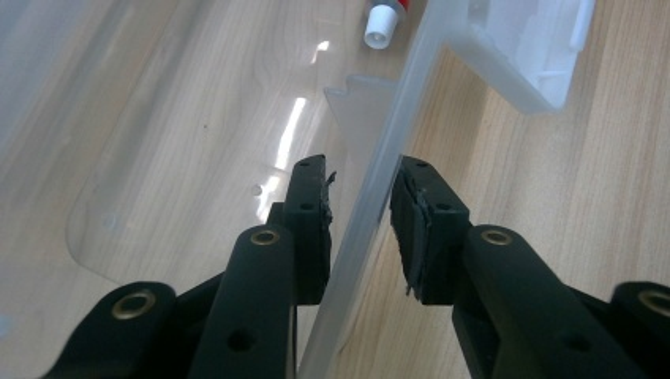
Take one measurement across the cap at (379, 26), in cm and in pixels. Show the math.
Physical span ≈ 1.4 cm
Edge pixels: (366, 22), (392, 30)
Span in pixels = √((392 − 366)² + (30 − 22)²) = 27 px
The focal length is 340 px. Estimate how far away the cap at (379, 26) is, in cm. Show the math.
Distance = focal length × physical span / span in pixels = 340 × 1.4 / 27 = 17.6 cm
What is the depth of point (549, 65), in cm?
11.2
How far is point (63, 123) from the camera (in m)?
0.21
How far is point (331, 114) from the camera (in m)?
0.18
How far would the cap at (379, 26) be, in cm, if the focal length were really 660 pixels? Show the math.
Distance = focal length × physical span / span in pixels = 660 × 1.4 / 27 = 34.2 cm
